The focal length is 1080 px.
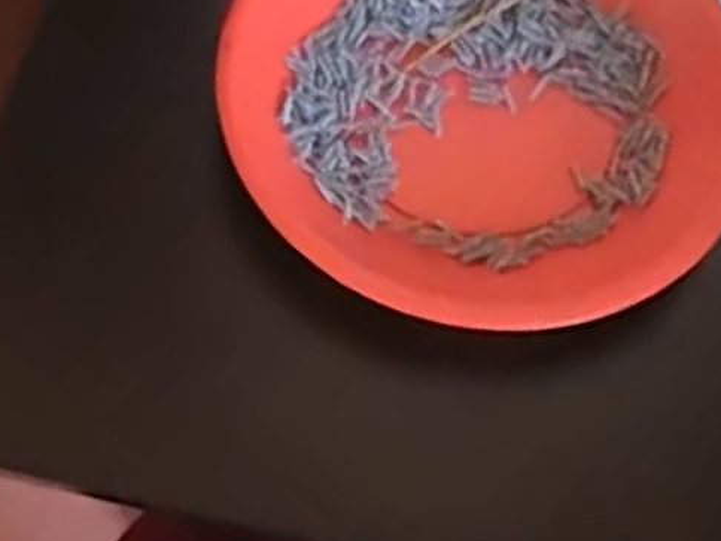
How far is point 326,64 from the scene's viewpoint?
41.8 centimetres

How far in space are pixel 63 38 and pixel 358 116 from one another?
12.7 centimetres

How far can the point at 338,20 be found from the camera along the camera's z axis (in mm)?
427

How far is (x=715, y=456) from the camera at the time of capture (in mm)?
407

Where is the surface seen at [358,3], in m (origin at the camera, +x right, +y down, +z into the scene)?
(-0.001, -0.108, 0.431)

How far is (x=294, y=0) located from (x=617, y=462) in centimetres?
21.6

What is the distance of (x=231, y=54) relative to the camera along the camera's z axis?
1.308 feet

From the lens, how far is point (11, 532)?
47.41 inches

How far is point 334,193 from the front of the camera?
1.295 feet

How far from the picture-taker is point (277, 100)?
1.323ft

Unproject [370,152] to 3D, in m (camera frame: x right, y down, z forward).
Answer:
(0.004, -0.045, 0.406)

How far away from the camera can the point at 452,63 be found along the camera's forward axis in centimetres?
42.5

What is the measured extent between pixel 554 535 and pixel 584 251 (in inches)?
4.16

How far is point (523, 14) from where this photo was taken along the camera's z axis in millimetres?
432

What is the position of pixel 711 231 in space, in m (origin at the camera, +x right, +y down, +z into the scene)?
(0.124, -0.014, 0.380)

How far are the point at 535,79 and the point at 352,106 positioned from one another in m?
0.074
